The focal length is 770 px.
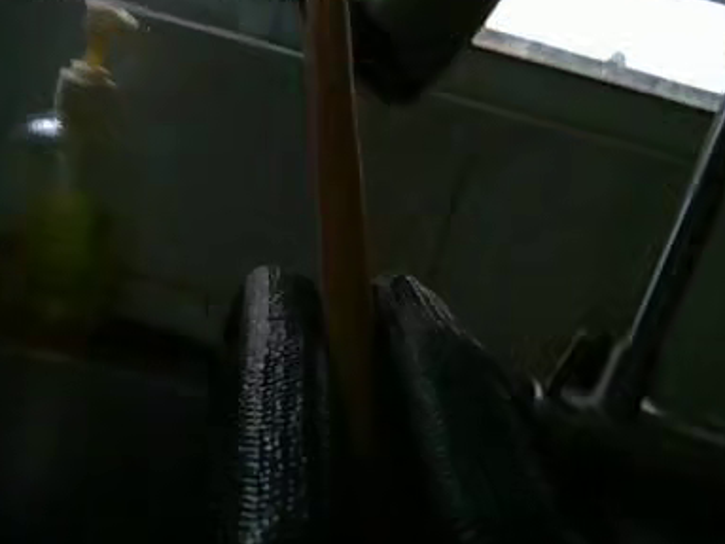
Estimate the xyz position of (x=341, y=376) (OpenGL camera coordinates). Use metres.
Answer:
(-0.002, -0.011, -0.079)

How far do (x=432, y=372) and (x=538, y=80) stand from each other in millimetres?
478

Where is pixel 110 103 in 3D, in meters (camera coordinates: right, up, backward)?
(-0.132, 0.089, -0.389)

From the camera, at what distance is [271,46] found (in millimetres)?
444

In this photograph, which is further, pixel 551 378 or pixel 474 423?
pixel 551 378

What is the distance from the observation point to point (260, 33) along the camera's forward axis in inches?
19.30

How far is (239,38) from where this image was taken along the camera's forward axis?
0.442 m

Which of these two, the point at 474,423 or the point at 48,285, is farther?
the point at 48,285

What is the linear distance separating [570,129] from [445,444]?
1.426 feet

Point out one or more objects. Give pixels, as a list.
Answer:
- thin brown stick [326, 95]

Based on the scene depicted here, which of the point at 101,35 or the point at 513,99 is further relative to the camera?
the point at 513,99

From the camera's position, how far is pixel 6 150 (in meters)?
0.431

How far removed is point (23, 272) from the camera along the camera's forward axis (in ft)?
1.279

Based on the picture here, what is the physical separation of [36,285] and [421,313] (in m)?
0.354

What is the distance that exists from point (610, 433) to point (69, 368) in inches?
10.90

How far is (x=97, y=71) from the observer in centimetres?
38.1

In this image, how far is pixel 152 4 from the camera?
0.511m

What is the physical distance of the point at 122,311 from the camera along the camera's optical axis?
46.0cm
